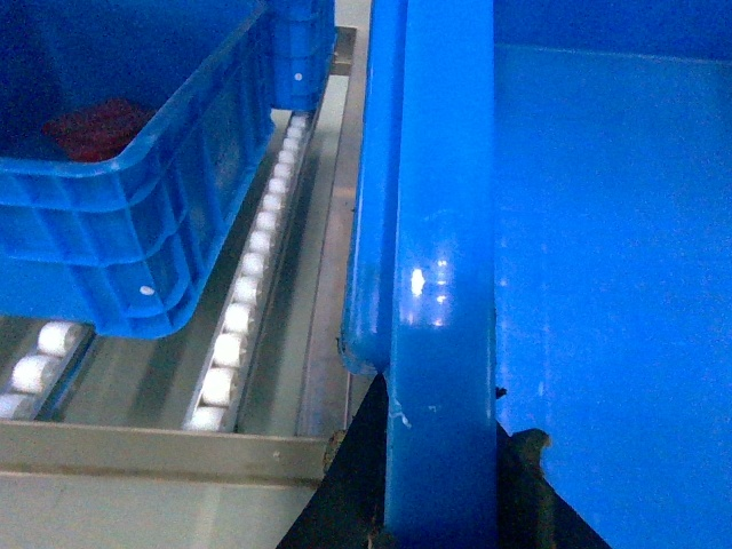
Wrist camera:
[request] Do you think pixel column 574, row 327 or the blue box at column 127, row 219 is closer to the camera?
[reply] pixel column 574, row 327
